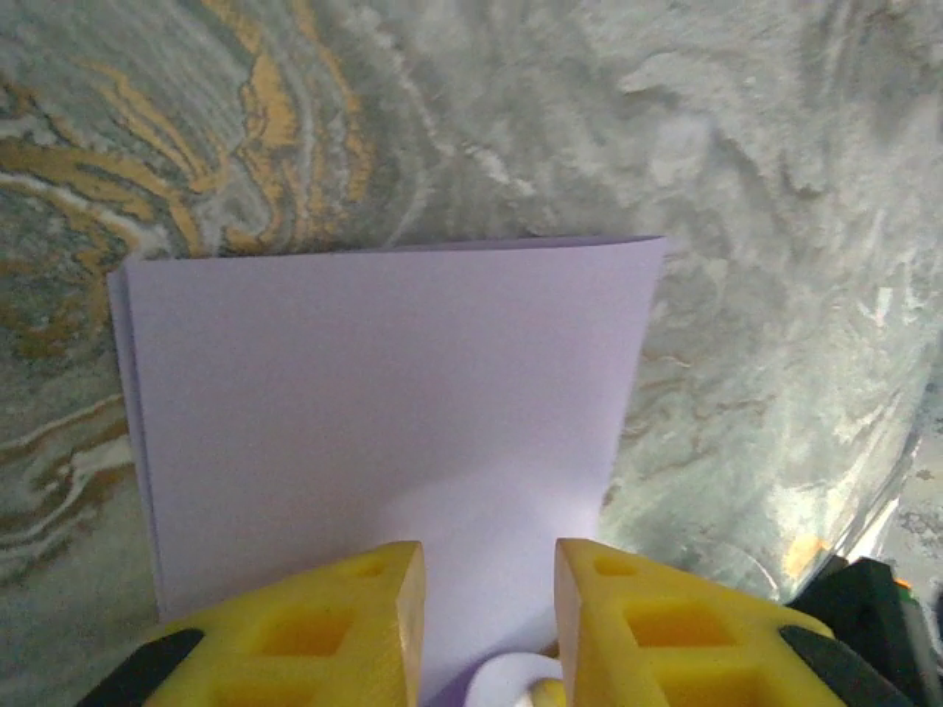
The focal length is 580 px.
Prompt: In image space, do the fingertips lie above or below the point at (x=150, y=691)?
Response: above

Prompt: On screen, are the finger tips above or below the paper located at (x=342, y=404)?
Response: below

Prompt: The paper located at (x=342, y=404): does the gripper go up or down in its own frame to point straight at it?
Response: up

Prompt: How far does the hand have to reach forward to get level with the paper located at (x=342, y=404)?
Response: approx. 0.5cm

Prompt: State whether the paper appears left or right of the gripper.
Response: left

